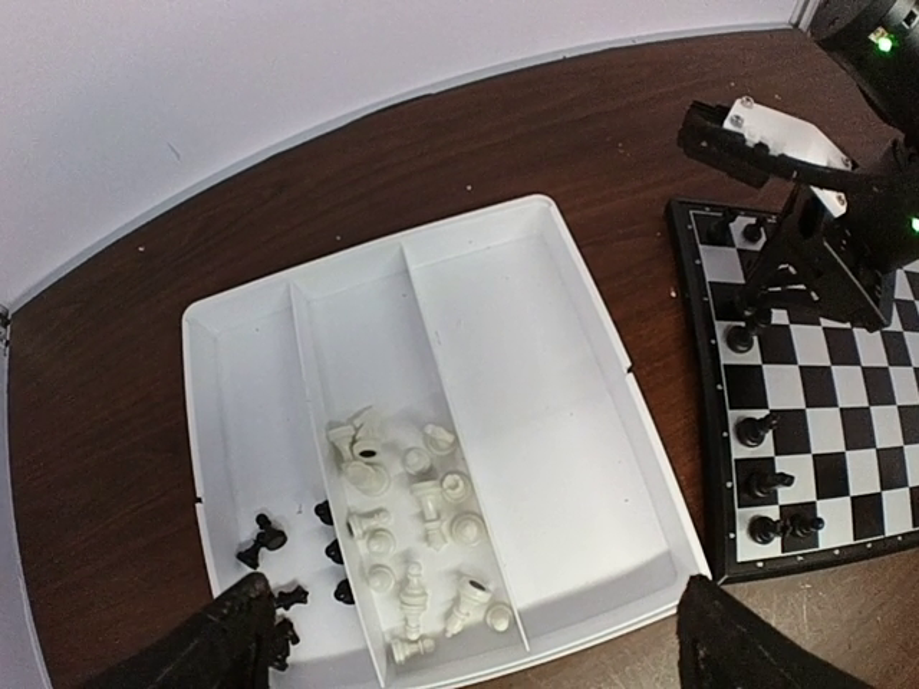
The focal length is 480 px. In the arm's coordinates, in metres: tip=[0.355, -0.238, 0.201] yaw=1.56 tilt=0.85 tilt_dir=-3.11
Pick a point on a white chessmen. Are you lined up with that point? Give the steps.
White chessmen: at (474, 596)
Where the gripper would land if lowered vertically: (490, 580)
Gap right in the picture: about -0.008 m
Gap up in the picture: about -0.009 m
Picture right, in the arm's axes = (cos(yaw), sin(yaw)) = (cos(1.56), sin(1.56)) = (0.011, 1.000)
Picture up, in the arm's axes = (-sin(yaw), cos(yaw)) = (-1.000, 0.011)
Move = gap right * picture right + gap up * picture up = -0.008 * (0.011, 1.000) + (-0.009) * (-1.000, 0.011) = (0.009, -0.008) m
Goal = tip + move = (0.355, -0.238) + (0.009, -0.008) = (0.364, -0.246) m
Length of the move = sqrt(0.009^2 + (-0.008)^2) = 0.012 m
Lined up (within 0.02 m)? 0.012 < 0.02, so yes
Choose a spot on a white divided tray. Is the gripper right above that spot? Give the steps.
White divided tray: at (467, 323)
Where the gripper would land if lowered vertically: (490, 580)
Gap right in the picture: about -0.015 m
Gap up in the picture: about 0.164 m
Picture right, in the arm's axes = (cos(yaw), sin(yaw)) = (cos(1.56), sin(1.56)) = (0.011, 1.000)
Picture up, in the arm's axes = (-sin(yaw), cos(yaw)) = (-1.000, 0.011)
Move = gap right * picture right + gap up * picture up = -0.015 * (0.011, 1.000) + 0.164 * (-1.000, 0.011) = (-0.164, -0.013) m
Goal = tip + move = (0.355, -0.238) + (-0.164, -0.013) = (0.191, -0.251) m
Length of the move = sqrt((-0.164)^2 + (-0.013)^2) = 0.165 m
Lined up (within 0.02 m)? 0.165 >= 0.02, so no
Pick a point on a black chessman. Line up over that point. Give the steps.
Black chessman: at (269, 537)
Where the gripper would land if lowered vertically: (490, 580)
Gap right in the picture: about -0.135 m
Gap up in the picture: about 0.018 m
Picture right, in the arm's axes = (cos(yaw), sin(yaw)) = (cos(1.56), sin(1.56)) = (0.011, 1.000)
Picture up, in the arm's axes = (-sin(yaw), cos(yaw)) = (-1.000, 0.011)
Move = gap right * picture right + gap up * picture up = -0.135 * (0.011, 1.000) + 0.018 * (-1.000, 0.011) = (-0.019, -0.135) m
Goal = tip + move = (0.355, -0.238) + (-0.019, -0.135) = (0.336, -0.373) m
Length of the move = sqrt((-0.019)^2 + (-0.135)^2) = 0.136 m
Already lined up (within 0.02 m)? 0.136 >= 0.02, so no
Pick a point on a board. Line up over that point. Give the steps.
Board: at (837, 383)
Where the gripper would land if lowered vertically: (490, 580)
Gap right in the picture: about 0.252 m
Gap up in the picture: about 0.111 m
Picture right, in the arm's axes = (cos(yaw), sin(yaw)) = (cos(1.56), sin(1.56)) = (0.011, 1.000)
Picture up, in the arm's axes = (-sin(yaw), cos(yaw)) = (-1.000, 0.011)
Move = gap right * picture right + gap up * picture up = 0.252 * (0.011, 1.000) + 0.111 * (-1.000, 0.011) = (-0.108, 0.253) m
Goal = tip + move = (0.355, -0.238) + (-0.108, 0.253) = (0.247, 0.015) m
Length of the move = sqrt((-0.108)^2 + 0.253^2) = 0.275 m
Already lined up (within 0.02 m)? 0.275 >= 0.02, so no
